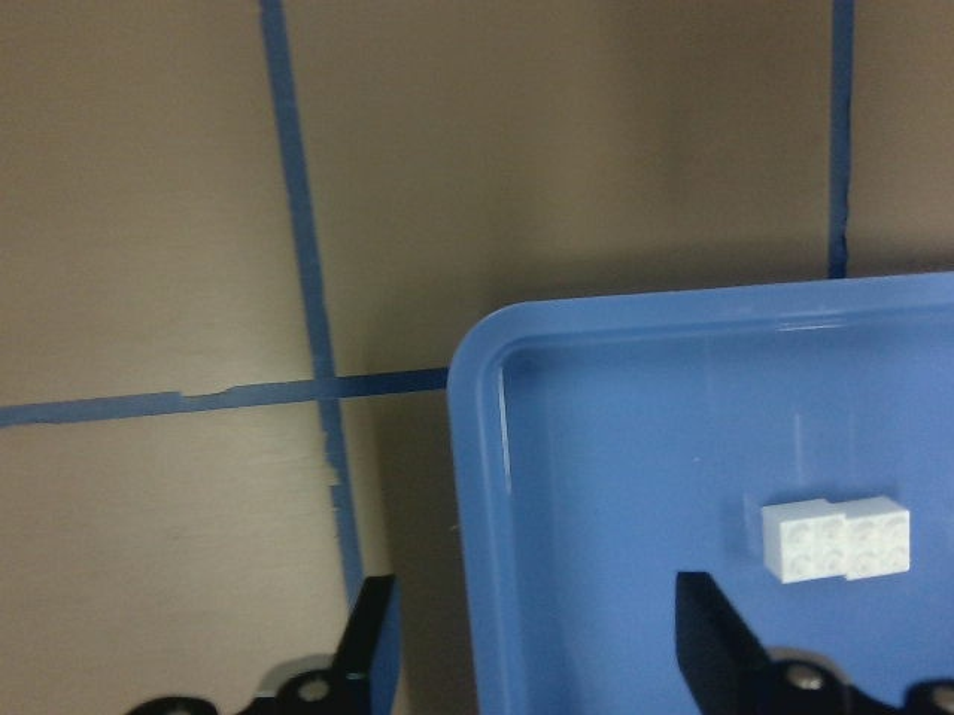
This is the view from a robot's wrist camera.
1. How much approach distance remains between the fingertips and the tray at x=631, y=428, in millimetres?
That'd be 171 millimetres.
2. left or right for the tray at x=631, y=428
Confirmed: right.
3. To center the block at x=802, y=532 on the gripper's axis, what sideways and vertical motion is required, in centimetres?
It's 14 centimetres to the right and 4 centimetres down in the gripper's frame.
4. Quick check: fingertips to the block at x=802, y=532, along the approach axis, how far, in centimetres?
Roughly 16 centimetres.
